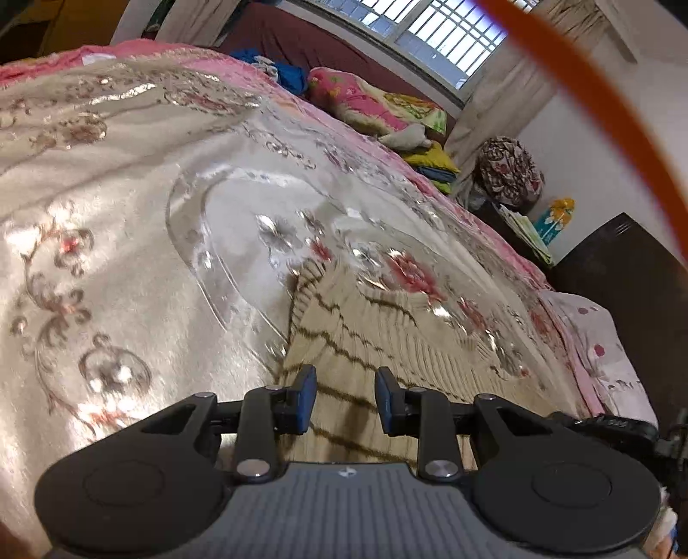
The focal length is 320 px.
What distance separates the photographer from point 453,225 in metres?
0.79

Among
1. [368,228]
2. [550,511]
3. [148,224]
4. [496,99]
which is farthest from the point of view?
[496,99]

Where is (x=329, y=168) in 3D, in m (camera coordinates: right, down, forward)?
(-0.026, -0.220, 0.512)

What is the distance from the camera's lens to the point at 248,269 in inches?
9.18

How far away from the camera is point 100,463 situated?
48 mm

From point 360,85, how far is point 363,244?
1.48 m

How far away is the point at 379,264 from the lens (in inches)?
15.27

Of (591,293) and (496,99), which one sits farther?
(496,99)

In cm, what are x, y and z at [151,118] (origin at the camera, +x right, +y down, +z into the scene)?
(-24.5, -22.9, 30.4)

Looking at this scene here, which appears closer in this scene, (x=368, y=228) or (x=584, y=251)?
(x=368, y=228)

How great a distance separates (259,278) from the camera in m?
0.23

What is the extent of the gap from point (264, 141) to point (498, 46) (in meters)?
2.27

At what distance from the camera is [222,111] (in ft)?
1.42

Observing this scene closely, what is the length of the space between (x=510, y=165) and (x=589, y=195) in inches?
21.15

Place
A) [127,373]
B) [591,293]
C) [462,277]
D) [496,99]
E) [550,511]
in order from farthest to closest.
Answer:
[496,99]
[591,293]
[462,277]
[127,373]
[550,511]

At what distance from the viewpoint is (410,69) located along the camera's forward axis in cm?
166.3

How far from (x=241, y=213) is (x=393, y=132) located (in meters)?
1.39

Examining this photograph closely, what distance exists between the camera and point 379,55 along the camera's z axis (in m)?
1.60

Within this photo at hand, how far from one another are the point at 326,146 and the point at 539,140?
80.32 inches

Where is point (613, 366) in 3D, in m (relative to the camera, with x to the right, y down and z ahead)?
(0.783, 0.198, 0.673)

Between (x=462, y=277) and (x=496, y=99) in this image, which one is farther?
(x=496, y=99)

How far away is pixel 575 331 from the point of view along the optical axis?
803mm

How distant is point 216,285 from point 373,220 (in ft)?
1.05
